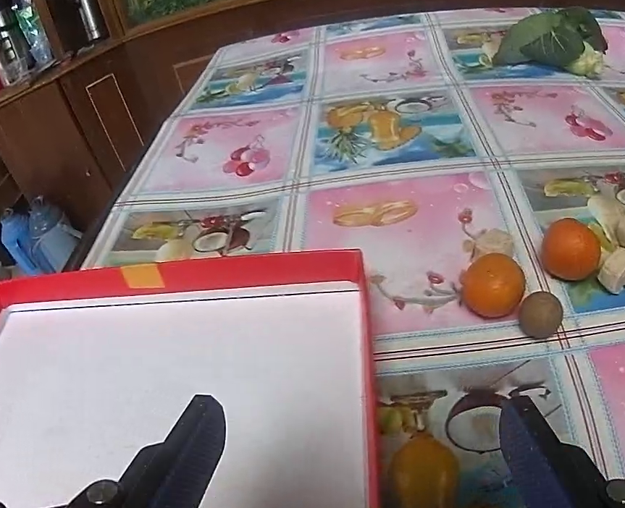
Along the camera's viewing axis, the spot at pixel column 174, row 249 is 30.2cm out.
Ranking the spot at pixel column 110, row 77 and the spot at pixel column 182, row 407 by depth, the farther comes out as the spot at pixel column 110, row 77.
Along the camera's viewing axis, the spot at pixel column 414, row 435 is 17.6cm out.
